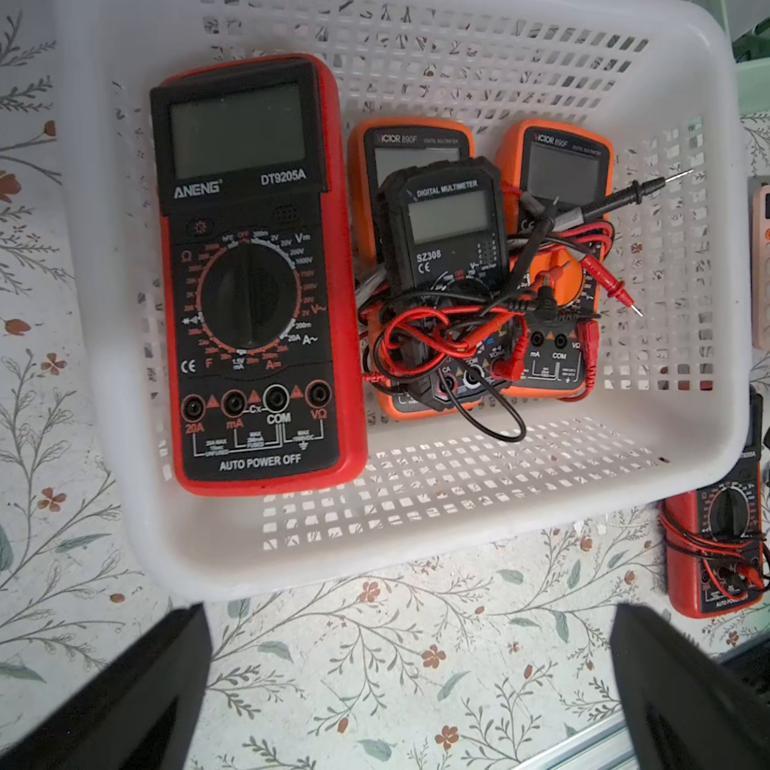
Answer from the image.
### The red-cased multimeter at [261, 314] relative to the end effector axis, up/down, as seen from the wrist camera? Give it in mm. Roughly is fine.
28 up

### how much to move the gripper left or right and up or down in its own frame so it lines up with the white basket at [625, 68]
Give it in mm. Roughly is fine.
139 right and 132 up

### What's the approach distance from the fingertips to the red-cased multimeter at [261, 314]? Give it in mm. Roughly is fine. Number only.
120

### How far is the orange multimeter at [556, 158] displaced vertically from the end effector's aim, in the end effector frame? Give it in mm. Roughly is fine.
84 up

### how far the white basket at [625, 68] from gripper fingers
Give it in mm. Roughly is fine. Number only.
325

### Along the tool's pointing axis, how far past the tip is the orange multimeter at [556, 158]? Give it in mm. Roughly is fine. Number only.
264

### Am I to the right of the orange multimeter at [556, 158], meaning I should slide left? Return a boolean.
False

